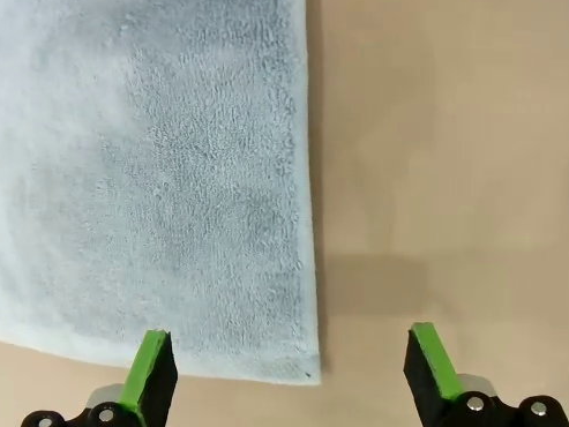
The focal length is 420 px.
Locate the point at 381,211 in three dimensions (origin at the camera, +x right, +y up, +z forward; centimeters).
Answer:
(3.8, 0.1, 16.0)

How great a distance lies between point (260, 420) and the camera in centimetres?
20.5

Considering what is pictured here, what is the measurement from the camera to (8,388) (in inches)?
9.39

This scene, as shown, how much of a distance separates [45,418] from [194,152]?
112 millimetres

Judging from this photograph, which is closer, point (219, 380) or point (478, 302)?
point (478, 302)

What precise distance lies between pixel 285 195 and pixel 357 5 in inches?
3.06

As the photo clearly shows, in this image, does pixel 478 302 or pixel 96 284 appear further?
pixel 96 284

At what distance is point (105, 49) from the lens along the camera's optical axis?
0.15m

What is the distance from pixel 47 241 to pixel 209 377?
10.8 centimetres

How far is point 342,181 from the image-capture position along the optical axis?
15.9 centimetres

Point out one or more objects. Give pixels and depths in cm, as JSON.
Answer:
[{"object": "pale blue-grey towel", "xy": [117, 145], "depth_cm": 16.7}, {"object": "tan table", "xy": [477, 111], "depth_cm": 14.2}]

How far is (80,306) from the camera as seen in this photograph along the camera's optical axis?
198 mm

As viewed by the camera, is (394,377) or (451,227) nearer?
(451,227)

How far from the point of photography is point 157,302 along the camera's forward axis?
0.620 ft

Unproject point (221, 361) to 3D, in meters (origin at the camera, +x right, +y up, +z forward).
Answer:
(-0.031, -0.072, 0.195)

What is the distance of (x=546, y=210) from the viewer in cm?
14.9

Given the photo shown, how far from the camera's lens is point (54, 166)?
175 millimetres

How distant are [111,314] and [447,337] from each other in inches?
6.42
